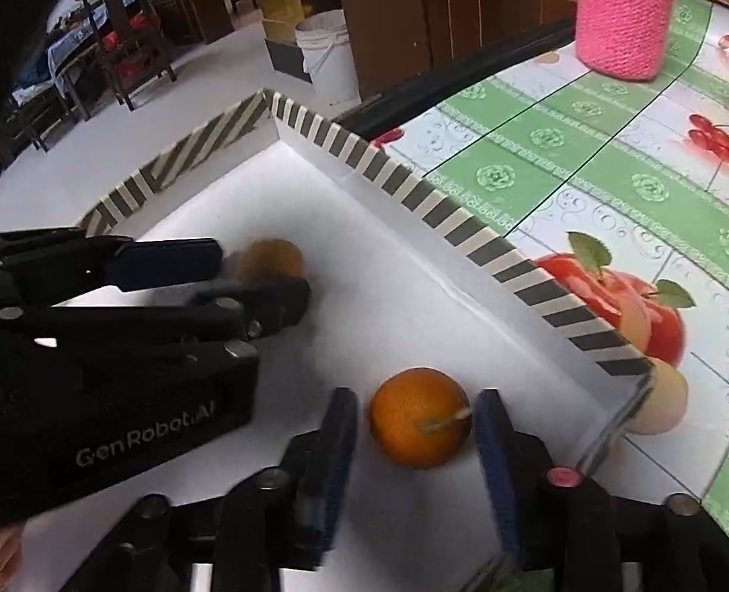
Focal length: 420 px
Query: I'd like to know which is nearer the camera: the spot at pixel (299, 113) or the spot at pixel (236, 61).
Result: the spot at pixel (299, 113)
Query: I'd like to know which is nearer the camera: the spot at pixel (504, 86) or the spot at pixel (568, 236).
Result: the spot at pixel (568, 236)
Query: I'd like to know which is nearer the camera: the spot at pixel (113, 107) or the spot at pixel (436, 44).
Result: the spot at pixel (436, 44)
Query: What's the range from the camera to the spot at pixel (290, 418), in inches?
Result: around 5.7 inches
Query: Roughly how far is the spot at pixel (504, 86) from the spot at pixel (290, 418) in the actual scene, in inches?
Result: around 9.9 inches
